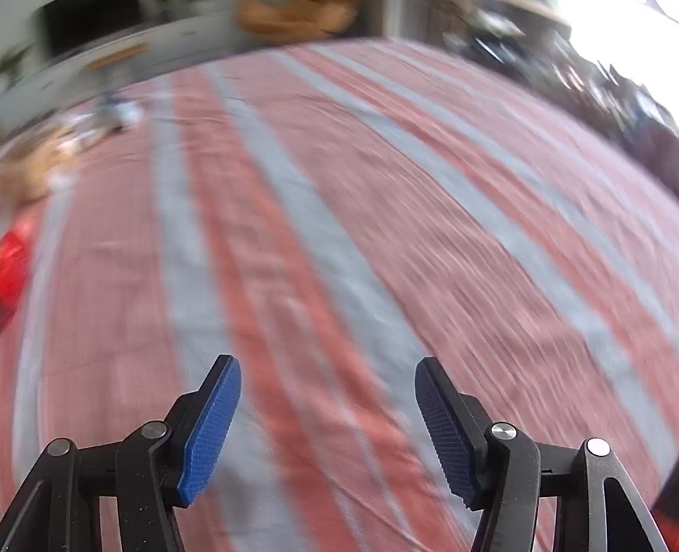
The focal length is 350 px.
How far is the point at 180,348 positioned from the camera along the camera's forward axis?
0.499 feet

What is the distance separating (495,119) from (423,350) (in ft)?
1.023

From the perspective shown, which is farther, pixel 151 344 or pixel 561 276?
pixel 561 276

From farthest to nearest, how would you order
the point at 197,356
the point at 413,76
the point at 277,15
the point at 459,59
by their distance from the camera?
the point at 277,15
the point at 459,59
the point at 413,76
the point at 197,356

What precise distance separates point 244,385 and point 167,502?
0.087 meters

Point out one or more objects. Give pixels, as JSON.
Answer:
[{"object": "red packet", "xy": [6, 267]}]

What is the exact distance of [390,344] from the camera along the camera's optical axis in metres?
0.158

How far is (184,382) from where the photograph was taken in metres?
0.141

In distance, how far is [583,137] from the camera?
343 mm

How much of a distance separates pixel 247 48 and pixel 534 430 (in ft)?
9.481

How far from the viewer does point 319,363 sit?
5.96 inches

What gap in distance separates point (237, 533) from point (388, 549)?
2.26 inches

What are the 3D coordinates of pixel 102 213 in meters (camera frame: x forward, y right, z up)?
(0.217, -0.181, 0.048)

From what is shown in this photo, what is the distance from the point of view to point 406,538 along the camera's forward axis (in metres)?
0.102

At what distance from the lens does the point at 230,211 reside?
8.54 inches

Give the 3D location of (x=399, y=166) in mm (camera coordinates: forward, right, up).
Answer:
(256, 47, 85)

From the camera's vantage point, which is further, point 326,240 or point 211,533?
point 326,240

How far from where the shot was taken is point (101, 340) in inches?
5.93
